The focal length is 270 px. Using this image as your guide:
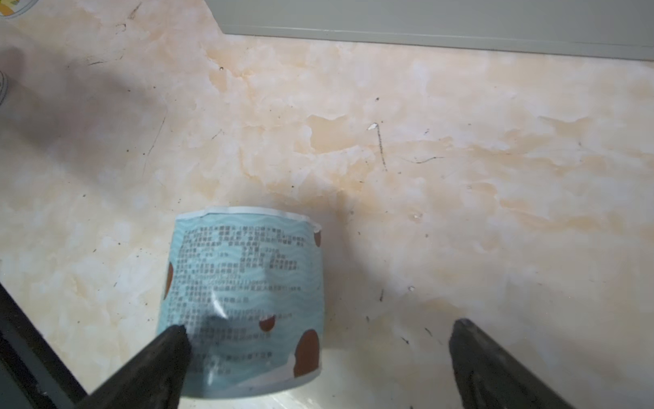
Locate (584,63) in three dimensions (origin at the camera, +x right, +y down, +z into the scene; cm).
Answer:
(16.7, -8.6, 17.5)

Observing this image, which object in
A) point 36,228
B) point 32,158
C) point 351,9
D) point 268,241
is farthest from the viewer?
point 32,158

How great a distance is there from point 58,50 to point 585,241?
0.481 metres

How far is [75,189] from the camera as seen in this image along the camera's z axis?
0.730 ft

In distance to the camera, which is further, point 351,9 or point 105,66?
point 105,66

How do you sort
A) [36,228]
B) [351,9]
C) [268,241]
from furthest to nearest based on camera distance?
[36,228] → [351,9] → [268,241]

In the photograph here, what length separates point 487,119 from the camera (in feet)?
0.582

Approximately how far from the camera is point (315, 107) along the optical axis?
0.202m

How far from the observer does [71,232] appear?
212 mm

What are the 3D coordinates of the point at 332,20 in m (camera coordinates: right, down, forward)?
(0.004, -0.129, 0.194)

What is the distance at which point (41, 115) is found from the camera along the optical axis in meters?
0.253

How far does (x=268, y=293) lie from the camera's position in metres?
0.105

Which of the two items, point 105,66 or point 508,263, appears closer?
point 508,263

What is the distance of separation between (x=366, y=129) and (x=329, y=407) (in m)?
0.158

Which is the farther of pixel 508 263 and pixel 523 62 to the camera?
pixel 523 62

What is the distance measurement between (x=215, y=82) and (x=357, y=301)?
0.199m

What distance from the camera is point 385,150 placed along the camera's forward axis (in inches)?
7.26

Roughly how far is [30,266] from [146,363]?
0.751 ft

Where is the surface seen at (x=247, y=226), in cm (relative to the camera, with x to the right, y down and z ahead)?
(-3.2, 0.8, 10.9)

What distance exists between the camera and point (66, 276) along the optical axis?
20.3cm

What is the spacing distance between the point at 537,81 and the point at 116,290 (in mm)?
317

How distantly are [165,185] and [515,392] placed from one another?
8.91 inches

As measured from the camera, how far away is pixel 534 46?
0.579ft
